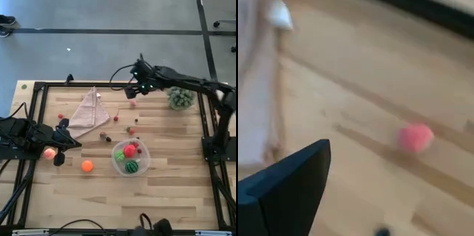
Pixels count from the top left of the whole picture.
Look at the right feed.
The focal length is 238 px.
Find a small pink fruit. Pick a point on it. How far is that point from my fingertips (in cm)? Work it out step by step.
Where the fingertips would meet: pixel (412, 148), depth ≈ 10.9 cm
Small pink fruit: pixel (415, 137), depth ≈ 22.7 cm
Forward = object depth - fingertip depth = 22.7 - 10.9 = 11.8 cm
Right of the fingertips ≈ 1.4 cm
Down from the fingertips ≈ 0.9 cm
Total distance = sqrt(forward^2 + right^2 + down^2) = sqrt(11.8^2 + 1.4^2 + 0.9^2) = 11.9 cm
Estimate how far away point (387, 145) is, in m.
0.232
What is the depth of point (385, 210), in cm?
22.8
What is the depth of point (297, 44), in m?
0.257
